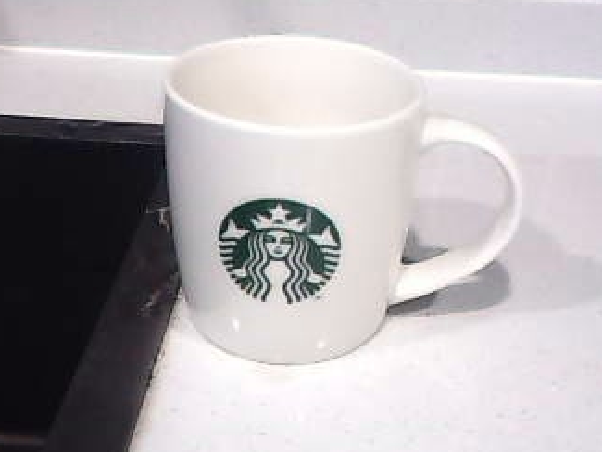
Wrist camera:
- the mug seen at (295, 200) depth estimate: 25 cm
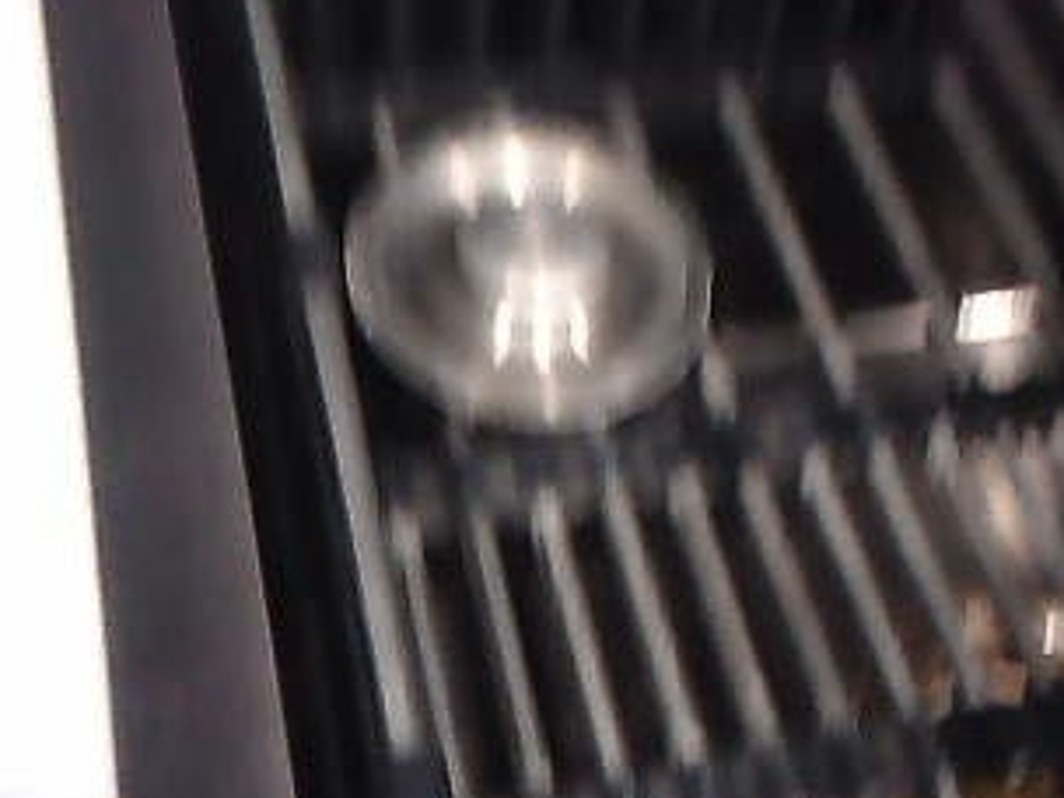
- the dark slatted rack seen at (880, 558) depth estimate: 36 cm
